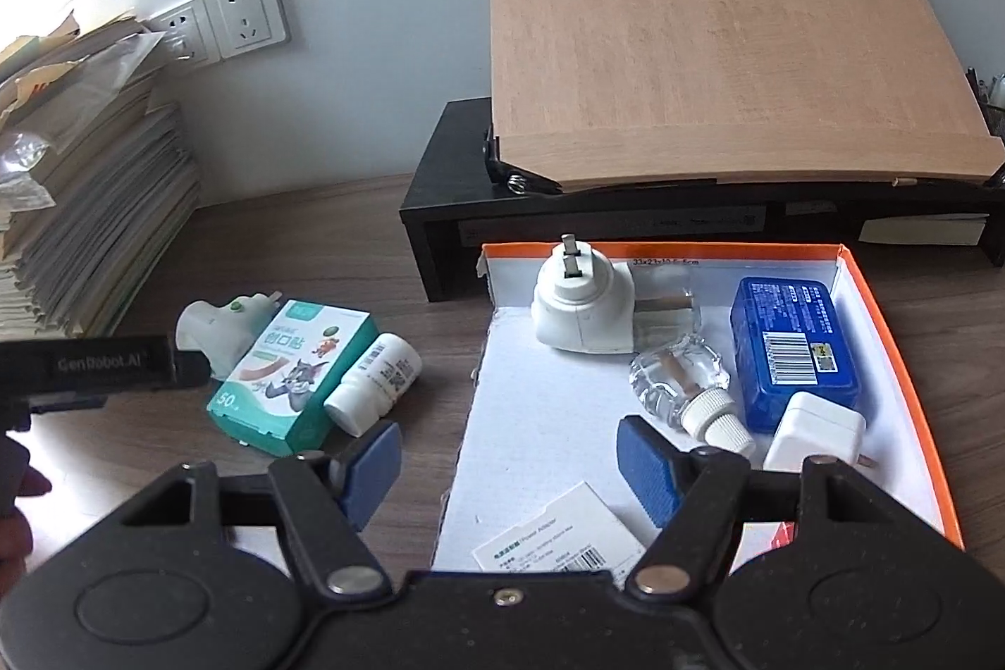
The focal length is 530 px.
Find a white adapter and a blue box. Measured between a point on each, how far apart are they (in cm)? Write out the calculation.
White adapter: at (583, 305), depth ≈ 26.3 cm
Blue box: at (794, 351), depth ≈ 23.8 cm
Offset in the image plane ≈ 10.9 cm
Depth offset = 26.3 − 23.8 = 2.5 cm
Straight-line distance = √(offset in the image plane² + depth offset²) = √(10.9² + 2.5²) = 11.2 cm
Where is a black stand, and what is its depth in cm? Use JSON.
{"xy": [717, 225], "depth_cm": 37.0}
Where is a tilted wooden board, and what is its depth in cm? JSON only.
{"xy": [717, 56], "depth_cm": 30.4}
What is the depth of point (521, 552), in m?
0.193
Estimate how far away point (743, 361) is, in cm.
26.0
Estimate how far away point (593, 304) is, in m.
0.263
